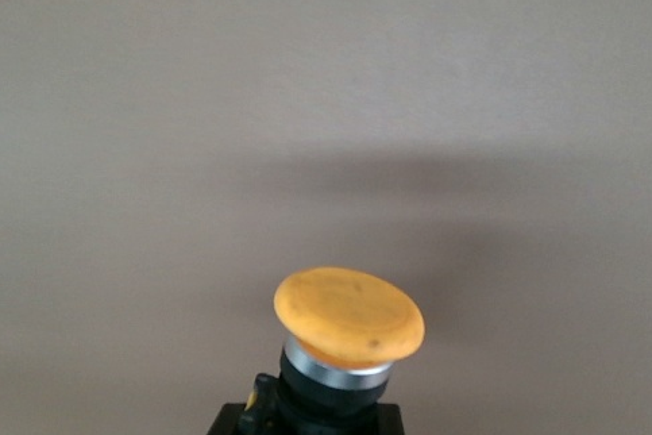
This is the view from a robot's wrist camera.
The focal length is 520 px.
width of the orange-yellow cap? Roughly is fine. 4 cm
distance camera the orange-yellow cap
Roughly is fine. 13 cm
